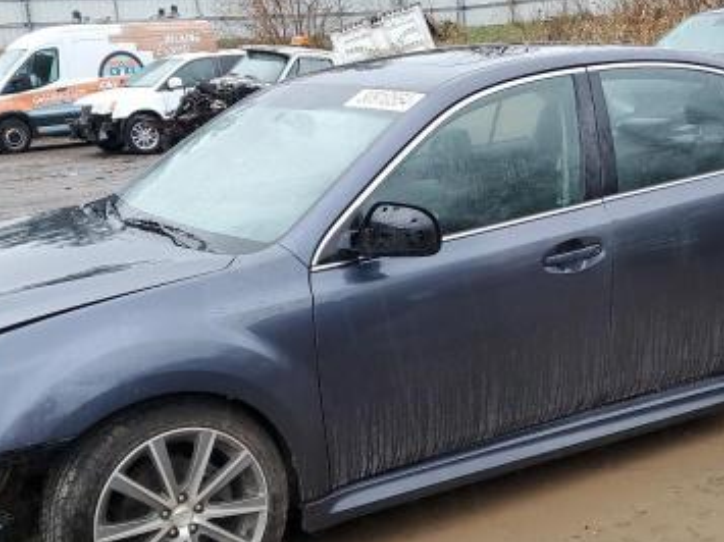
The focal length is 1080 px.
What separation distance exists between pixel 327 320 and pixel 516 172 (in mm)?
955

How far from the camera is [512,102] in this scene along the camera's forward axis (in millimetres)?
3824

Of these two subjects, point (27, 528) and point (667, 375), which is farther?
point (667, 375)

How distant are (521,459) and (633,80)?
1507 millimetres

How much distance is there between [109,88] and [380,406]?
18.3 m

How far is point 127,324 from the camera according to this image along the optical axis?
3.04 metres

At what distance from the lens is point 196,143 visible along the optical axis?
4.43 metres

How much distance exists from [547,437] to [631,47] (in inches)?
63.2

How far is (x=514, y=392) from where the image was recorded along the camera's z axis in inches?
145

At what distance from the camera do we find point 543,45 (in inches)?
168

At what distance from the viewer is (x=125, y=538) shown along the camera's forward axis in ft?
10.0

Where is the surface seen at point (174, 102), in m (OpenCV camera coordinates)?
(-3.09, -2.76, 17.99)

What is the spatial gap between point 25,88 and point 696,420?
59.7ft

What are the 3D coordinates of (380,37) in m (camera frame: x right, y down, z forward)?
(0.35, -4.40, 20.66)

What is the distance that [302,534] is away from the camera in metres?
3.75

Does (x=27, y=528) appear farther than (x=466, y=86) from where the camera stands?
No

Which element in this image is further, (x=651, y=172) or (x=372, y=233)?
(x=651, y=172)

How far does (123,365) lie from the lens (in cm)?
297

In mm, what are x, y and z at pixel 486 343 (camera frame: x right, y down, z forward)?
(415, 242, 3574)

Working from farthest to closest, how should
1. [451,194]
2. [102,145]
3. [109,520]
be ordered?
[102,145]
[451,194]
[109,520]

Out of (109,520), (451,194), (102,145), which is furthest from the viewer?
(102,145)

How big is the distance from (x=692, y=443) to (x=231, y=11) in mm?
31765

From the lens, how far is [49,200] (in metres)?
12.9
